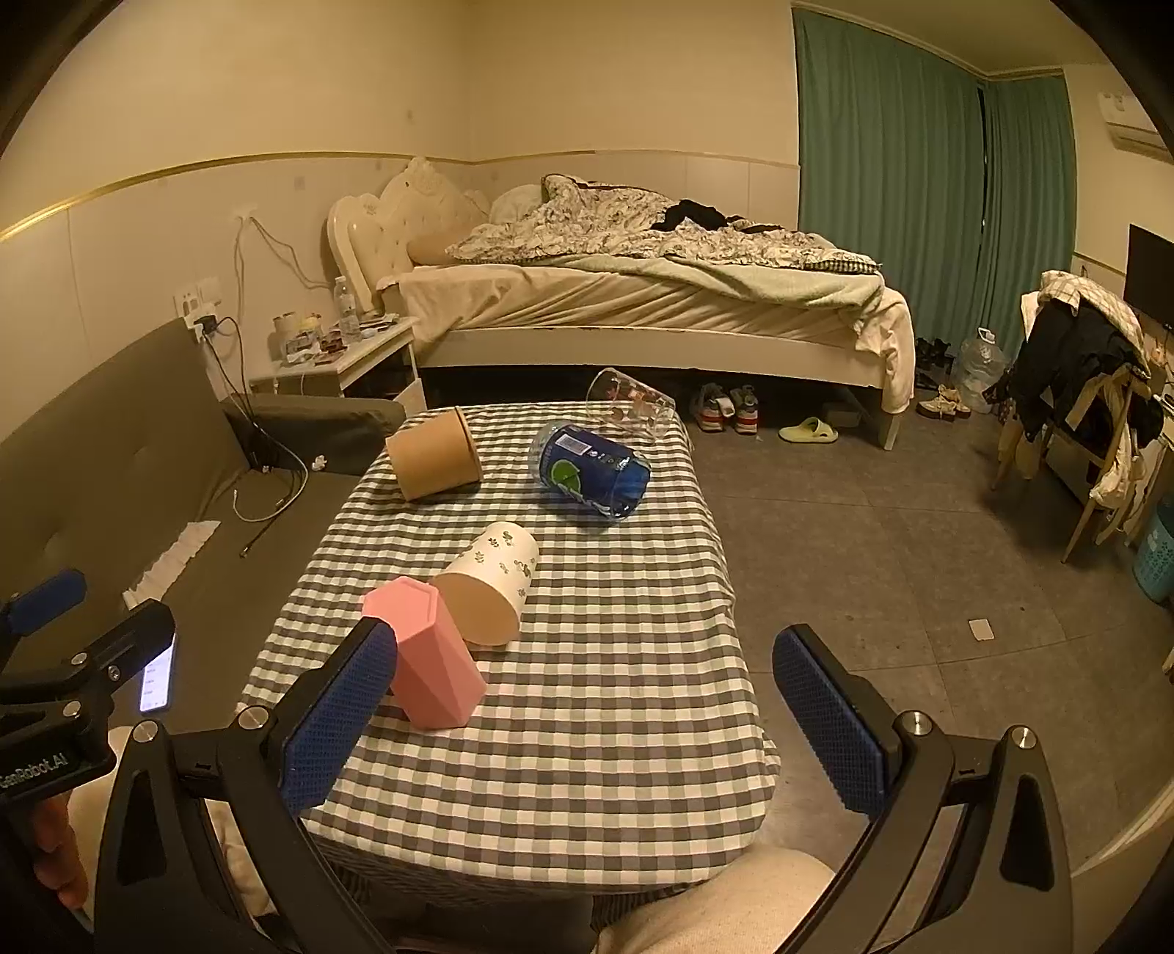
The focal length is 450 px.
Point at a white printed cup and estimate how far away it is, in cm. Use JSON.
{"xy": [483, 588], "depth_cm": 29.5}
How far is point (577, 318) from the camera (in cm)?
142.3
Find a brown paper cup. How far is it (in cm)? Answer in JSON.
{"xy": [434, 459], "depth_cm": 43.9}
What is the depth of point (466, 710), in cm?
26.9
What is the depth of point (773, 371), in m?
1.404
